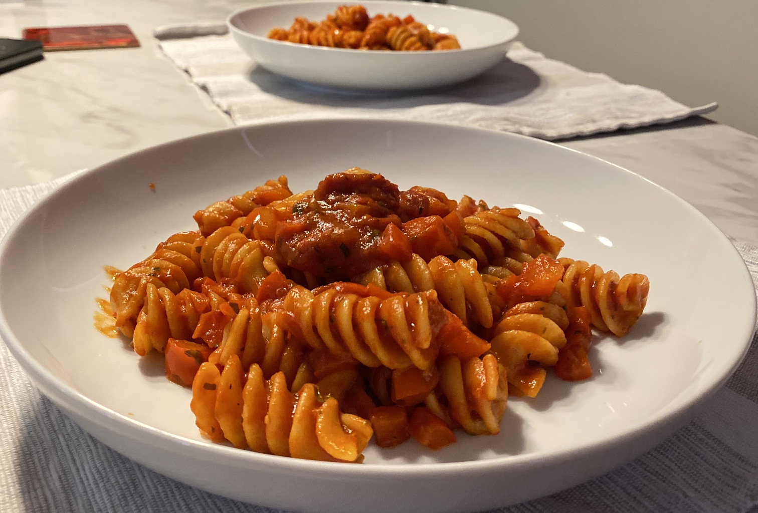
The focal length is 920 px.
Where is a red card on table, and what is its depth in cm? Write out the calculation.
Location: (82, 37)
Endpoints: (23, 37), (136, 37)
Size in pixels = 136 - 23 = 113 px
Real size ~ 8.2 cm
Depth = focal length * real size / size in pixels = 920 * 8.2 / 113 = 66.8 cm
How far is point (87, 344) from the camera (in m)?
0.33
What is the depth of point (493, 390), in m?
0.31
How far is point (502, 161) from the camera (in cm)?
42.4
